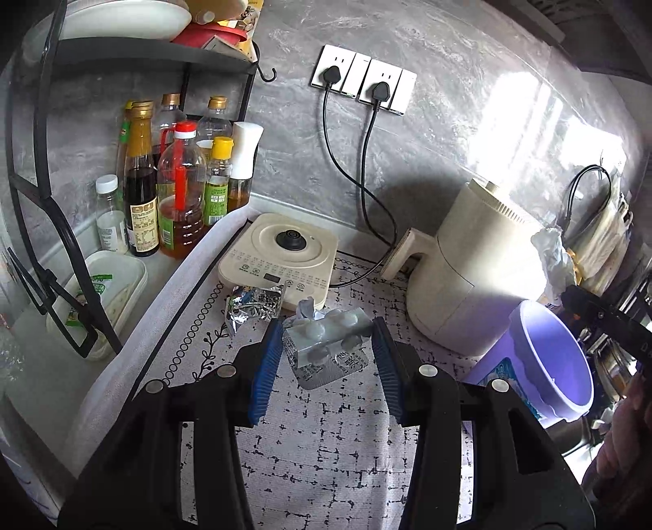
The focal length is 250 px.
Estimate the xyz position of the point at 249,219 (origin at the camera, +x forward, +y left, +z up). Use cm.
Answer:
(51.1, 16.1, 8.8)

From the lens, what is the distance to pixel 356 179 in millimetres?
469

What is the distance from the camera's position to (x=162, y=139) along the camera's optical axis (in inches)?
12.67

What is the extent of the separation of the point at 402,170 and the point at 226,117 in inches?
14.24

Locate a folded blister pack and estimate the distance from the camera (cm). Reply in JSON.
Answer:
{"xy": [330, 338], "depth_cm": 10.6}

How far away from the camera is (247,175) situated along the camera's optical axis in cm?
42.7

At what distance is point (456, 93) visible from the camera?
1.112ft

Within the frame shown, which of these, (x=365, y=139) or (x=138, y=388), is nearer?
(x=138, y=388)

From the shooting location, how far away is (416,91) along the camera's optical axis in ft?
1.16

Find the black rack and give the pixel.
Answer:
(36, 203)

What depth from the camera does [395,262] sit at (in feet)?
1.41

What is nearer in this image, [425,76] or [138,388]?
[138,388]

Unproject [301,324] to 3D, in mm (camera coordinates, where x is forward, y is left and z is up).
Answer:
(113, 11, -29)

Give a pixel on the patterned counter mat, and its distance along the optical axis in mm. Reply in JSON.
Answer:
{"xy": [326, 440], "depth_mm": 225}

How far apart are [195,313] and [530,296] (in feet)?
1.60

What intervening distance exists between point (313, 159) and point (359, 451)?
0.48 m

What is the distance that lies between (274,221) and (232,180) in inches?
4.71

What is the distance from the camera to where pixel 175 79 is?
33.6 centimetres

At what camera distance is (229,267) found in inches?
13.95

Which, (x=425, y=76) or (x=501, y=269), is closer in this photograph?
(x=501, y=269)

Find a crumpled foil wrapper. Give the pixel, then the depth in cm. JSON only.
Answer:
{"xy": [253, 306], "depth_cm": 30.2}

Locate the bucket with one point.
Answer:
(546,359)
